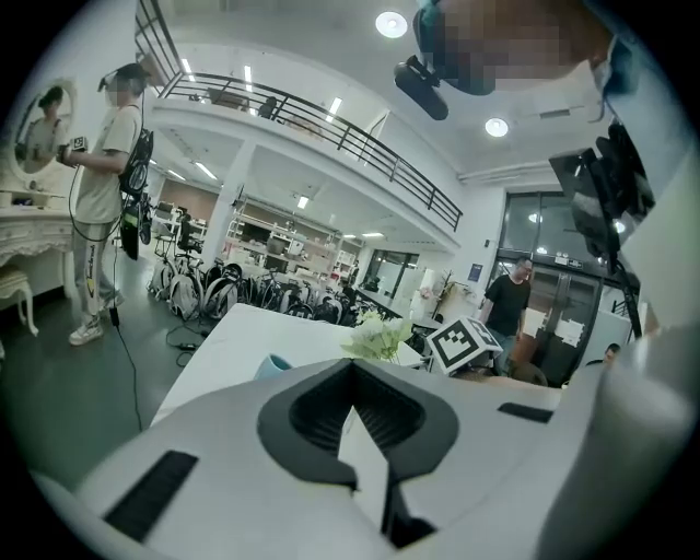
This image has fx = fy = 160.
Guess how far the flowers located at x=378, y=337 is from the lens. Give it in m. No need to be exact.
0.3 m.
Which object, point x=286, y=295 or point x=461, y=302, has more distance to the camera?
Point x=461, y=302.
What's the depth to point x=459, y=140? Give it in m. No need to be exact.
3.2 m.
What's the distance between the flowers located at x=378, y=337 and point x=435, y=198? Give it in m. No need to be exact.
4.5 m.
